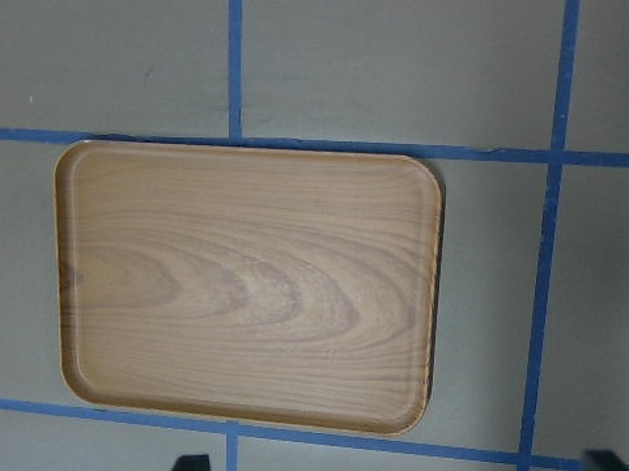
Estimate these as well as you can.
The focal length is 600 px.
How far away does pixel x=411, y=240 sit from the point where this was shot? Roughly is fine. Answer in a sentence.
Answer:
From where the picture was taken, pixel x=411, y=240 is about 0.46 m away.
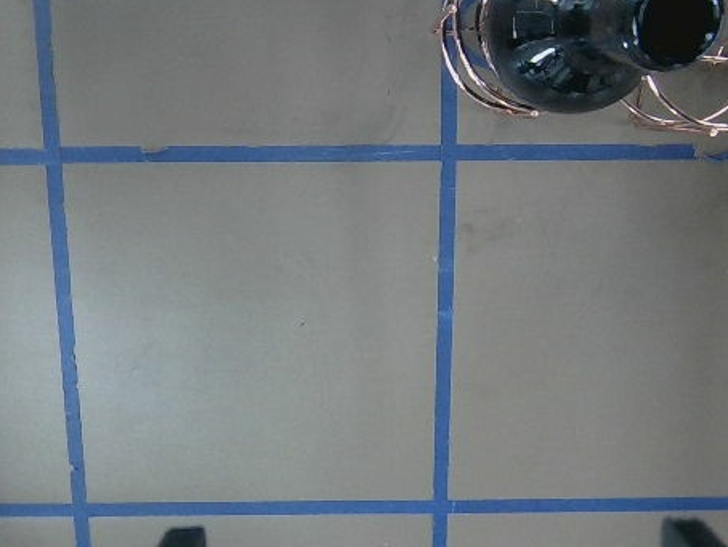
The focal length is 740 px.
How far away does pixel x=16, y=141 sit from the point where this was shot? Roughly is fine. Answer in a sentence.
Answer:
From where the picture was taken, pixel x=16, y=141 is about 0.46 m away.
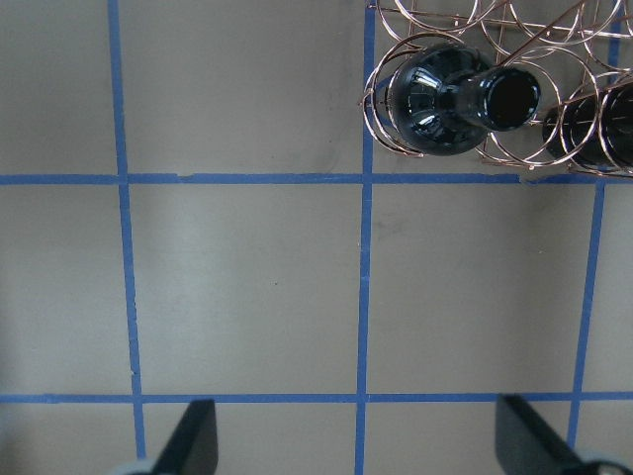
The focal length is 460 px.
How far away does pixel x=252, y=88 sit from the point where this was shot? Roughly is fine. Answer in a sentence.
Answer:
From where the picture was taken, pixel x=252, y=88 is about 0.44 m away.
